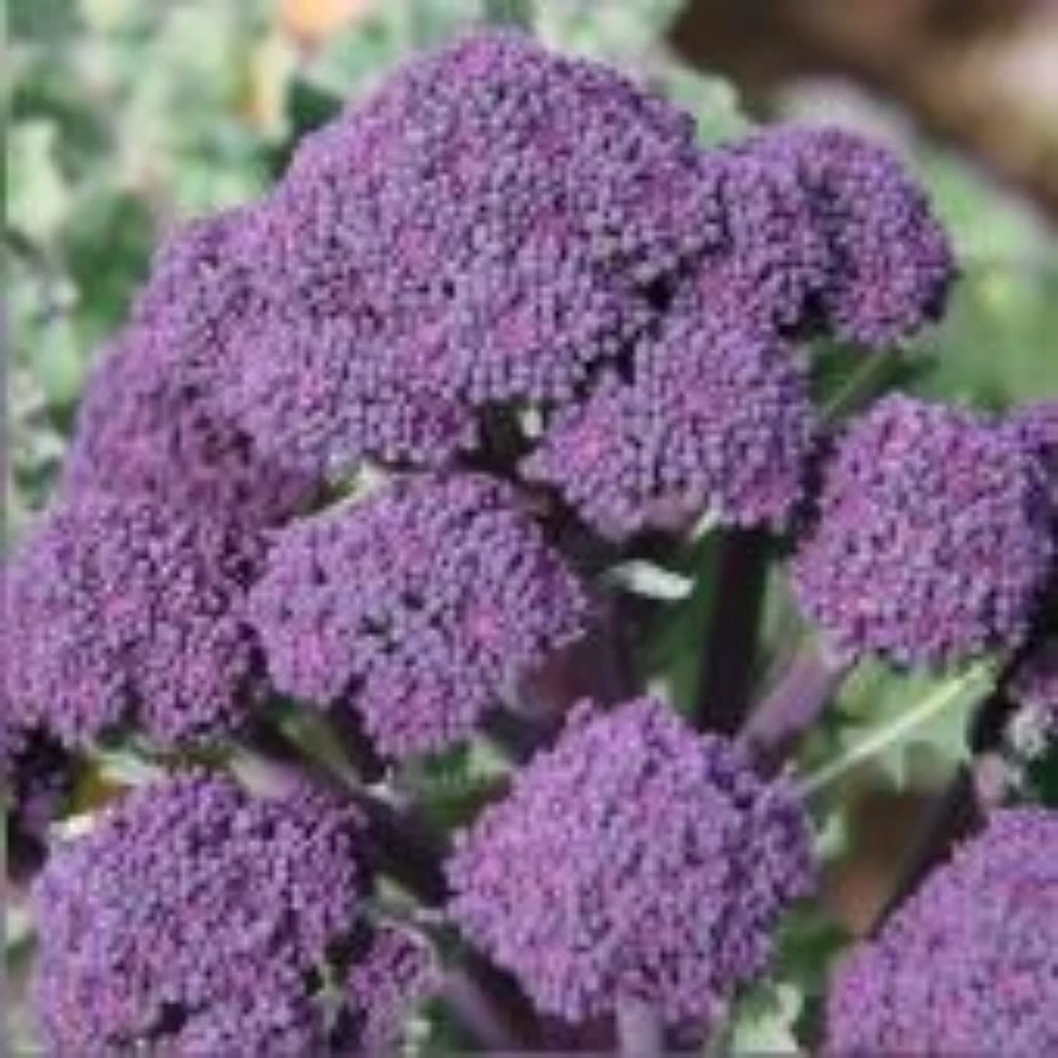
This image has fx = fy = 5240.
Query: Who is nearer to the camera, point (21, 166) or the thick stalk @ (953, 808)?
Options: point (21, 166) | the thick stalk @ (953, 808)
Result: the thick stalk @ (953, 808)
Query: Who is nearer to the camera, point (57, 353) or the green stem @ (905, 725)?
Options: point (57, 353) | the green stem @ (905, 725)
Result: the green stem @ (905, 725)
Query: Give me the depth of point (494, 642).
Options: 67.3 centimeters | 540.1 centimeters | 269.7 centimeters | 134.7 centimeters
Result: 67.3 centimeters
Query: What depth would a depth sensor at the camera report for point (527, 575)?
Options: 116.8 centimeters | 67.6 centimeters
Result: 67.6 centimeters
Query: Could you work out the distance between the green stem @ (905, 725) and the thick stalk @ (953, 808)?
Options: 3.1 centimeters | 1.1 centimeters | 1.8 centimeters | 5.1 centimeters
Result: 5.1 centimeters
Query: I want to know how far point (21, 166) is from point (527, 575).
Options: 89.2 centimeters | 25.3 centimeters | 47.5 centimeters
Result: 25.3 centimeters
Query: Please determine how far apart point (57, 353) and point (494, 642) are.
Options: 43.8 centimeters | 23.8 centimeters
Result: 23.8 centimeters
